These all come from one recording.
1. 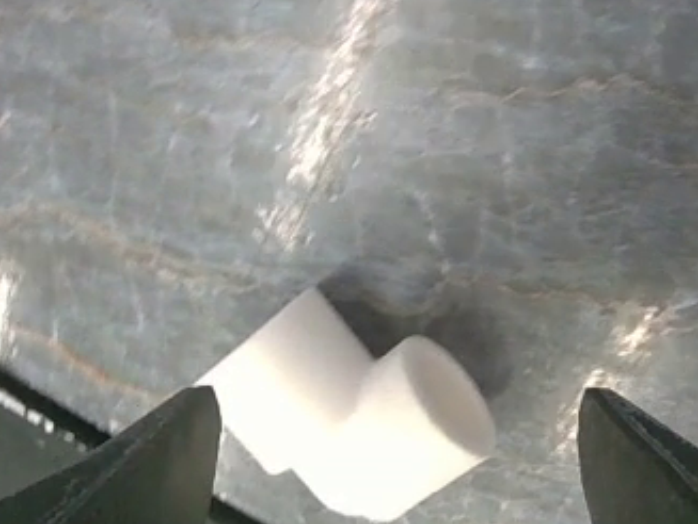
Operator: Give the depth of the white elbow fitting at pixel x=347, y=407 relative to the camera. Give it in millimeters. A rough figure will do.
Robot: The white elbow fitting at pixel x=347, y=407 has a depth from the camera of 189 millimeters.
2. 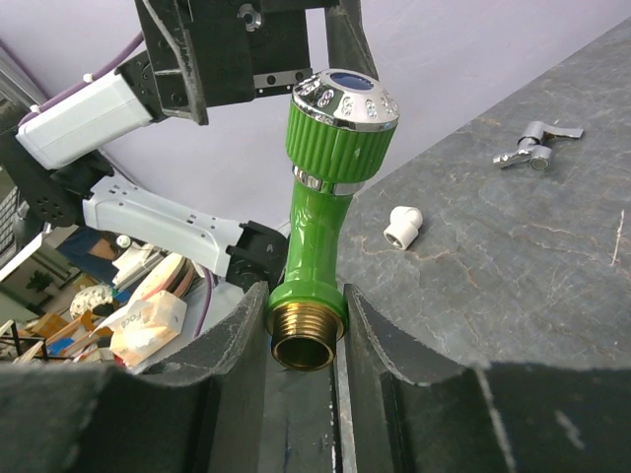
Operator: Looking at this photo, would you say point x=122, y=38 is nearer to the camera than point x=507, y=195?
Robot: no
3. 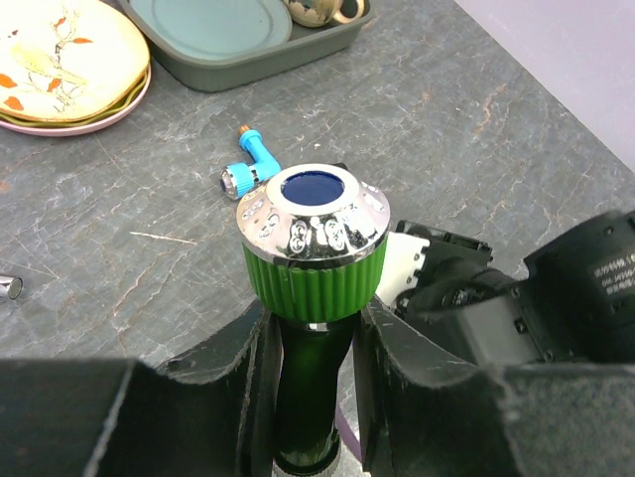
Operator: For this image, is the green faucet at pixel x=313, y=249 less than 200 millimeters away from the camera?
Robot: yes
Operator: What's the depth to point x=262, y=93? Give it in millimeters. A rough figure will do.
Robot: The distance between the camera and point x=262, y=93 comes out to 538 millimeters.
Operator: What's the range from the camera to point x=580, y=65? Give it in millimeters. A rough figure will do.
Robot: In camera coordinates, point x=580, y=65 has a depth of 700 millimeters.
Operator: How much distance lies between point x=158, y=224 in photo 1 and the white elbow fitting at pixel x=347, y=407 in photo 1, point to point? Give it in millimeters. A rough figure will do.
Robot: Straight-line distance, point x=158, y=224 in photo 1 to the white elbow fitting at pixel x=347, y=407 in photo 1: 75 millimeters.
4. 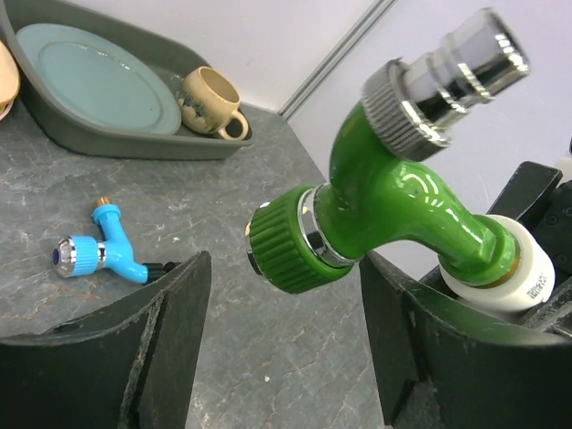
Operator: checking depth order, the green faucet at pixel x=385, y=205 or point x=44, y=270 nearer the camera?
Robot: Out of the green faucet at pixel x=385, y=205 and point x=44, y=270, closest to the camera is the green faucet at pixel x=385, y=205.
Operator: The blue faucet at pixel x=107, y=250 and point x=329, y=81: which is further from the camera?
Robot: Of the pair the blue faucet at pixel x=107, y=250 and point x=329, y=81, the one farther out is point x=329, y=81.
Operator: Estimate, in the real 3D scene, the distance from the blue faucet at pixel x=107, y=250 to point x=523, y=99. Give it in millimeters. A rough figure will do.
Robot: Going straight from the blue faucet at pixel x=107, y=250 to point x=523, y=99 covers 760 millimeters.
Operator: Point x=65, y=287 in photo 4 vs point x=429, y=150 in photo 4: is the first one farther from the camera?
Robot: yes
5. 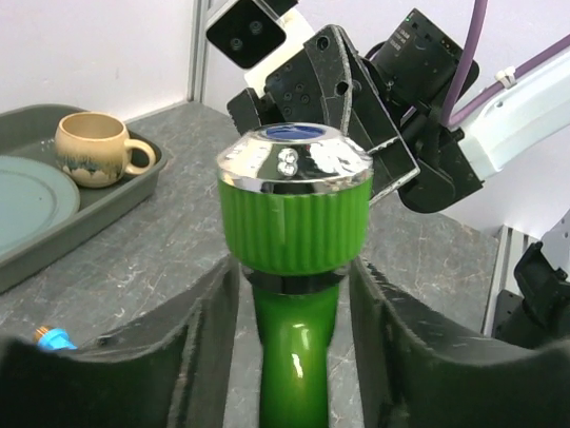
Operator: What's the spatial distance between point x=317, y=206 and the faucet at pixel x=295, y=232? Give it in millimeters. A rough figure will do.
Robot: From point x=317, y=206 to the faucet at pixel x=295, y=232 it is 8 millimeters.
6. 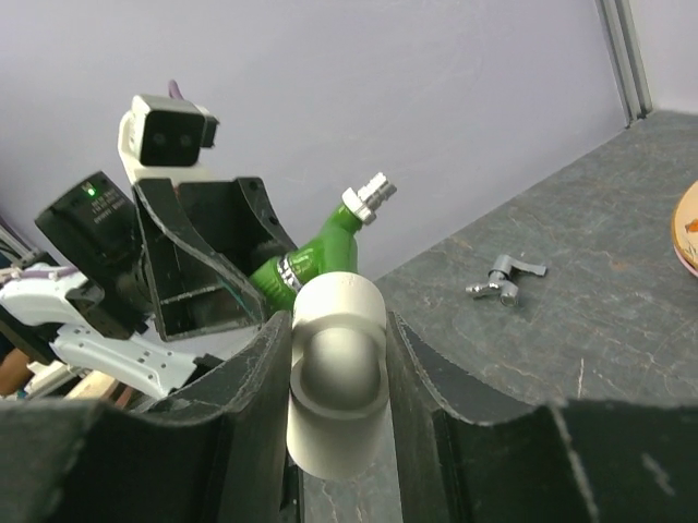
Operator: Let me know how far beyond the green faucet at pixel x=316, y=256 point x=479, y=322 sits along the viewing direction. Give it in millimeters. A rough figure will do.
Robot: The difference in camera distance, point x=479, y=322 minus the green faucet at pixel x=316, y=256, is 307 millimeters.
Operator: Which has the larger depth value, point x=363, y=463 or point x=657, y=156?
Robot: Of the pair point x=363, y=463 and point x=657, y=156, the one farther out is point x=657, y=156.
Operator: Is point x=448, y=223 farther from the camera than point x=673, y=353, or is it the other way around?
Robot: Of point x=448, y=223 and point x=673, y=353, the one sitting further away is point x=448, y=223.
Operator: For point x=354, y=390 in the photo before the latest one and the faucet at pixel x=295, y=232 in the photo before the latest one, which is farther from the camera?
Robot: Of the two, point x=354, y=390 in the photo before the latest one and the faucet at pixel x=295, y=232 in the photo before the latest one, the farther is point x=354, y=390 in the photo before the latest one.
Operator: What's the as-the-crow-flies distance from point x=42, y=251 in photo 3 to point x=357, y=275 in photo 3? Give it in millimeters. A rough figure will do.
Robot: Measured point to point, point x=42, y=251 in photo 3 and point x=357, y=275 in photo 3 are 394 millimeters apart.
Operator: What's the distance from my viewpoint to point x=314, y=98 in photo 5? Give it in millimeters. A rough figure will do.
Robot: The range from the camera to point x=314, y=98 in photo 5 is 258 millimeters.
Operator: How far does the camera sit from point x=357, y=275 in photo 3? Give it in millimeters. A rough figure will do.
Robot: From where the picture was taken, point x=357, y=275 in photo 3 is about 92 millimeters away.
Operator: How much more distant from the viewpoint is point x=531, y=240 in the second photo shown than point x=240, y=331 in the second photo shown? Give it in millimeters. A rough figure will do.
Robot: The front-to-back separation from point x=240, y=331 in the second photo shown back to point x=531, y=240 in the second photo shown is 305 millimeters.
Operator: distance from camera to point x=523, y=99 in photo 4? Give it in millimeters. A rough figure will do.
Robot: Point x=523, y=99 in photo 4 is at a depth of 680 millimeters.
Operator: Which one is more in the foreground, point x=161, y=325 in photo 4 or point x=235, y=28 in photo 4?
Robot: In the comparison between point x=161, y=325 in photo 4 and point x=235, y=28 in photo 4, the closer to the camera is point x=161, y=325 in photo 4.
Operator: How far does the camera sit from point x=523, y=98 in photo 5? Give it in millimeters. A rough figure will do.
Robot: From the look of it, point x=523, y=98 in photo 5 is 313 millimeters from the camera.
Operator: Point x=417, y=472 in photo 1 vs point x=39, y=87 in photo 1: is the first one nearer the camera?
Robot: yes
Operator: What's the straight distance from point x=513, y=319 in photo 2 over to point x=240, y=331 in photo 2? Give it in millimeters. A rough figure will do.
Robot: In the real scene, point x=513, y=319 in photo 2 and point x=240, y=331 in photo 2 are separated by 331 millimeters, point to point.
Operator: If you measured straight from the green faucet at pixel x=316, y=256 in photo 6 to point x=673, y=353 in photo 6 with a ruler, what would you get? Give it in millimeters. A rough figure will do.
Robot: Point x=673, y=353 in photo 6 lies at a distance from the green faucet at pixel x=316, y=256 in photo 6 of about 351 millimeters.
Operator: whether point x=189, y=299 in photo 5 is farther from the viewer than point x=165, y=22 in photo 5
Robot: no
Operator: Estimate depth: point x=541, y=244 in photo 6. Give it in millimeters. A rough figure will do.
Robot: The distance between the lens and point x=541, y=244 in photo 6 is 585 millimeters.
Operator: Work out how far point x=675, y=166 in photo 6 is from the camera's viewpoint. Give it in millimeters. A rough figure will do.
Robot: Relative to the camera, point x=675, y=166 in photo 6 sits at a depth of 559 millimeters.
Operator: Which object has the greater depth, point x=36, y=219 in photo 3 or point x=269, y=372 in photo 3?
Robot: For point x=36, y=219 in photo 3 versus point x=269, y=372 in photo 3, the deeper object is point x=36, y=219 in photo 3.
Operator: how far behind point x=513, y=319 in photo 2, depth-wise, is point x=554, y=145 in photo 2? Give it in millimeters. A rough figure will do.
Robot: Point x=554, y=145 in photo 2 is more remote from the camera than point x=513, y=319 in photo 2 by 127 millimeters.
